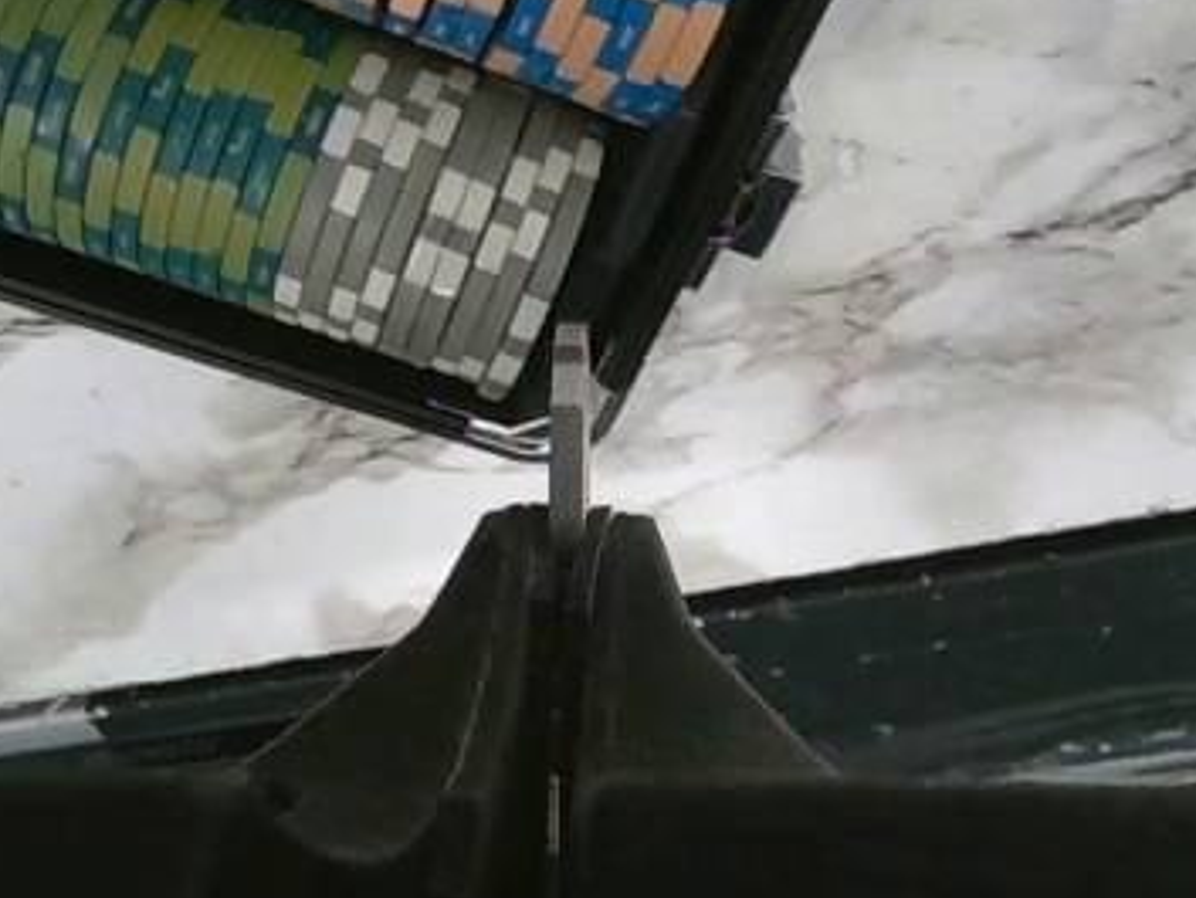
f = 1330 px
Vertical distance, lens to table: 181 millimetres
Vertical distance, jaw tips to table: 73 millimetres
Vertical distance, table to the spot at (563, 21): 48 millimetres
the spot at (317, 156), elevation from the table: 45 millimetres
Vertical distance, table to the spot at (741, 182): 35 millimetres
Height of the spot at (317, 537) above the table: 0 millimetres
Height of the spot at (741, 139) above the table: 37 millimetres
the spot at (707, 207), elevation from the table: 38 millimetres
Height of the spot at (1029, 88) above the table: 0 millimetres
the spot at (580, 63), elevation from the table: 46 millimetres
